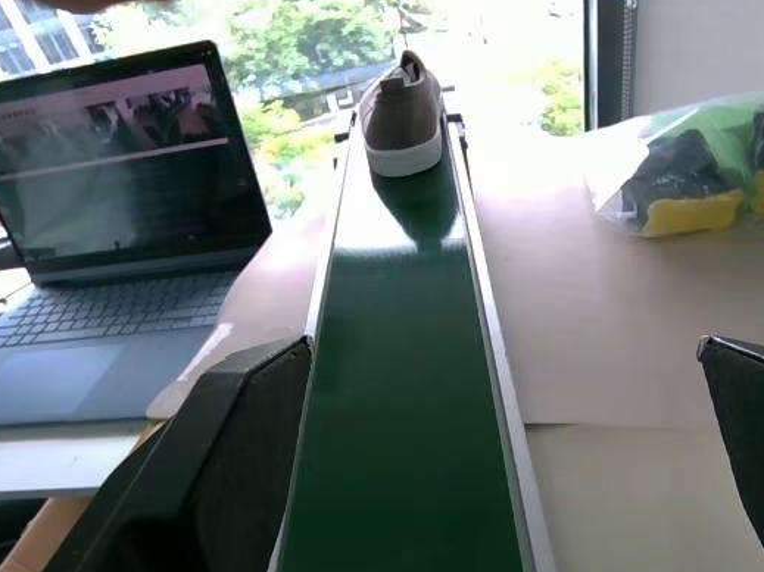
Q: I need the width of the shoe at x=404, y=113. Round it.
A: approx. 0.06 m
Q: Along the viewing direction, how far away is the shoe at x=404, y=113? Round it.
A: approx. 0.37 m
